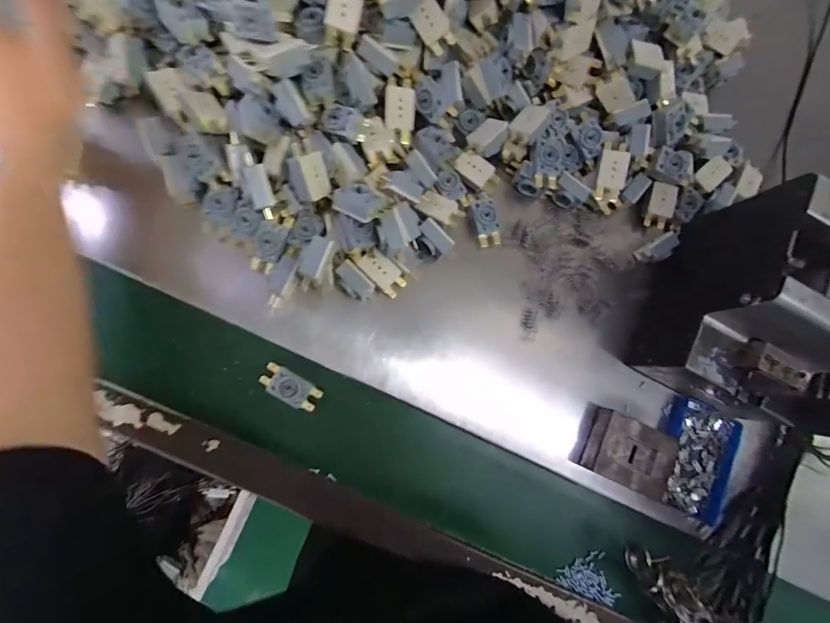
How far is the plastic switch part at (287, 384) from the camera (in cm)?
38.8
